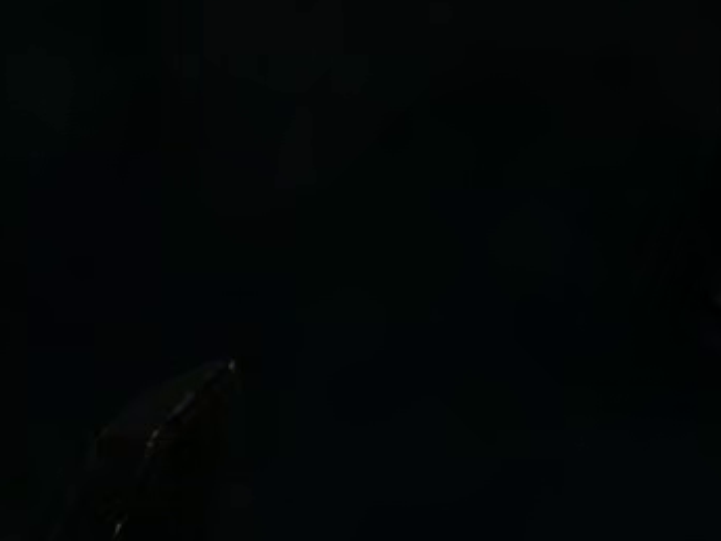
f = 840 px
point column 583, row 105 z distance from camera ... 506 mm
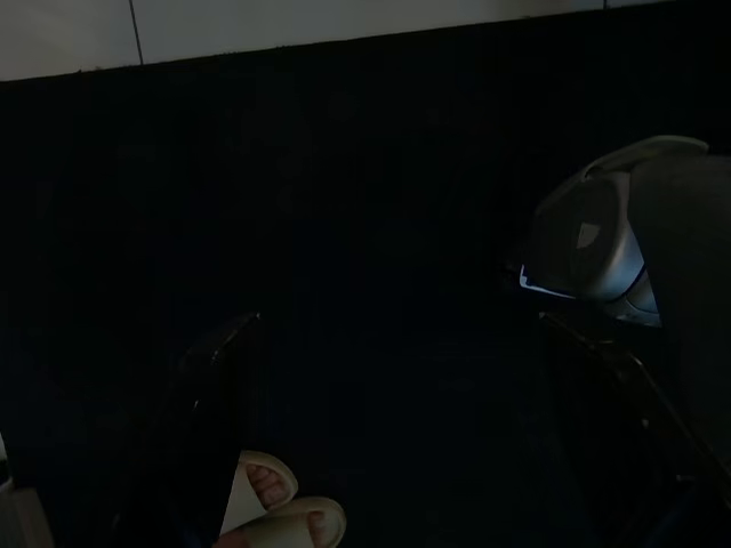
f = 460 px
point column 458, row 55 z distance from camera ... 493 mm
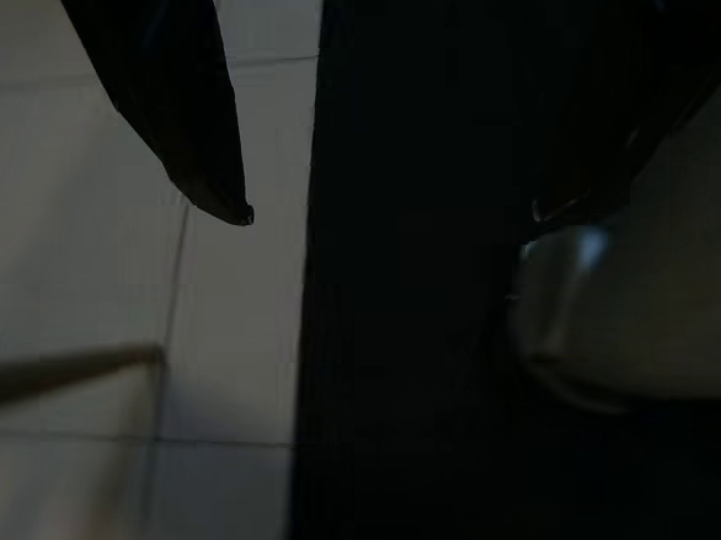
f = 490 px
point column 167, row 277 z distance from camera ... 654 mm
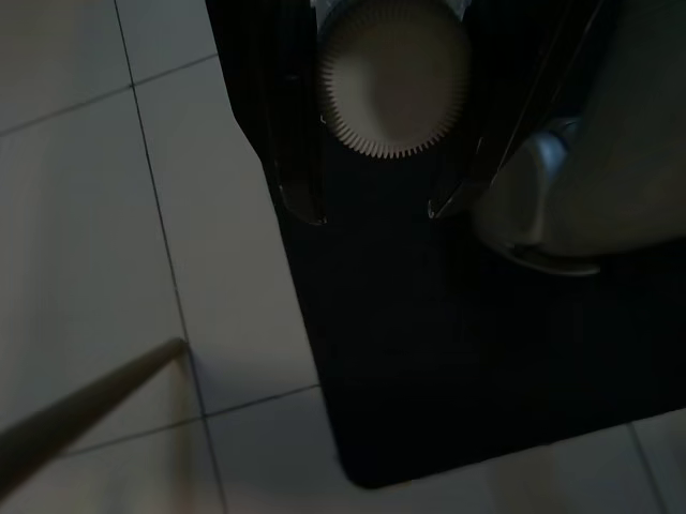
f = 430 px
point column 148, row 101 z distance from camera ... 727 mm
